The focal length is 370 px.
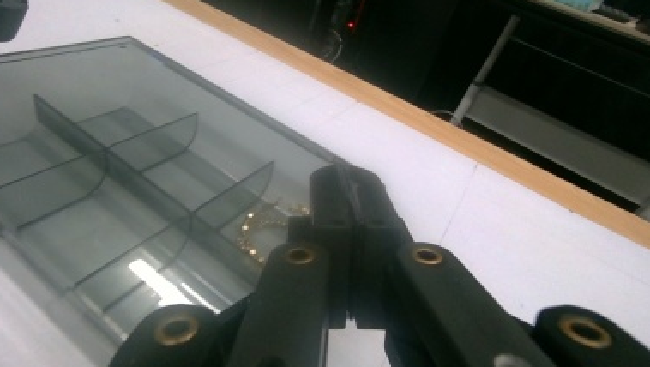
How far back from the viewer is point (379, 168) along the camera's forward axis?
0.275 meters

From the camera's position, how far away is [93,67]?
0.211 meters

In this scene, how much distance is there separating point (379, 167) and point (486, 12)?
133.6 cm

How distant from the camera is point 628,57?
0.818 m

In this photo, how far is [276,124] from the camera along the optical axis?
198 mm

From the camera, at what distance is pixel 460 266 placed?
6.9 cm

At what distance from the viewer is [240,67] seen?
1.128 ft

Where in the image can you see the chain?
[249, 228]

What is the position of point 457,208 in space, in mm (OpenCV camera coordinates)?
(92, 17, 264)

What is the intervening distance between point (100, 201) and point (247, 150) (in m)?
0.079

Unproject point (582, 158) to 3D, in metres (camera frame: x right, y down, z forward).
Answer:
(0.966, -0.093, 1.428)

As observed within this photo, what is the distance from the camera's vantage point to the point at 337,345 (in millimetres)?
159

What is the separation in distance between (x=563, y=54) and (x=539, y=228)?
131.8 centimetres

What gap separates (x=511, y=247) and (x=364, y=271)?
20.1 centimetres

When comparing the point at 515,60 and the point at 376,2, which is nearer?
the point at 515,60

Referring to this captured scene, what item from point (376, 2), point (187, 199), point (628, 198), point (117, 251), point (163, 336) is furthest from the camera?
point (376, 2)

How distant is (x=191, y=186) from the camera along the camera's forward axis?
0.206 m

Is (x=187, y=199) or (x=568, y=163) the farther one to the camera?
(x=568, y=163)
